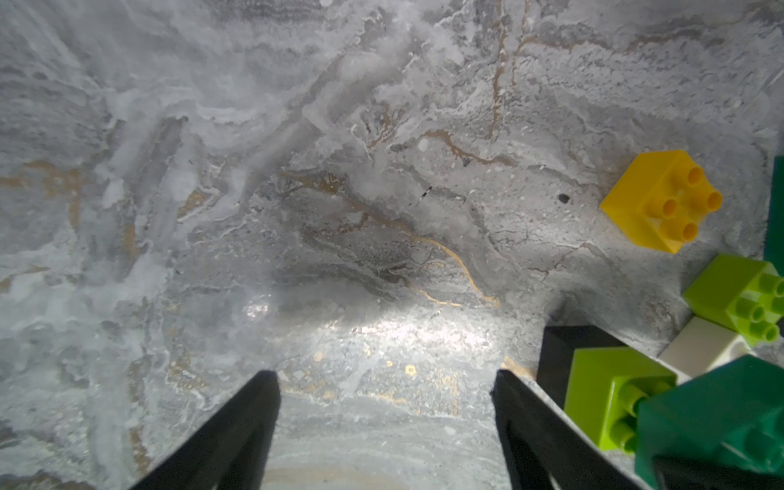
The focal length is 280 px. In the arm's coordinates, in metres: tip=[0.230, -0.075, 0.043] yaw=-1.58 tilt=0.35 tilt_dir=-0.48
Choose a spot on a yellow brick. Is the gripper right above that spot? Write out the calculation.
Yellow brick: at (662, 198)
Going straight down, the gripper lands at: (374, 334)
Error right in the image ≈ 0.122 m
Error up in the image ≈ 0.060 m
Image right, in the arm's axes = (cos(yaw), sin(yaw)) = (cos(-1.58), sin(-1.58)) = (-0.009, -1.000)
Image up, in the arm's axes = (-sin(yaw), cos(yaw)) = (1.000, -0.009)
Move = error right · image right + error up · image up = 0.122 · (-0.009, -1.000) + 0.060 · (1.000, -0.009) = (0.059, -0.123) m
Goal = tip + move = (0.230, -0.075) + (0.059, -0.123) = (0.289, -0.198) m
Distance to move = √(0.059² + (-0.123)²) = 0.136 m
Lined up (within 0.02 m)? 0.136 ≥ 0.02, so no
